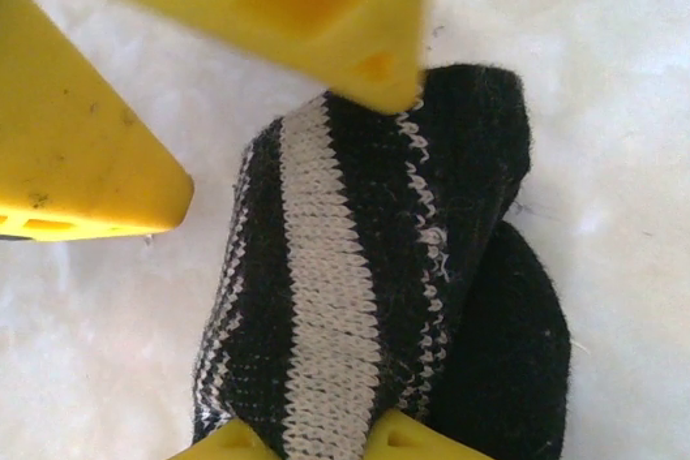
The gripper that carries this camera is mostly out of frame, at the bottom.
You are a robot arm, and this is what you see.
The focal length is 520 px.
### In end-effector terms, how much left/right and up/down until the tool tip points at the black-and-white striped sock at (339, 287)?
(1) 0.5 cm to the right / 3.4 cm up
(2) 0.5 cm to the right / 3.4 cm down
1

### How far does the camera sit from the black-and-white striped sock at (339, 287)?
(1) 7.8 cm
(2) 4.8 cm
(3) 12.9 cm
1

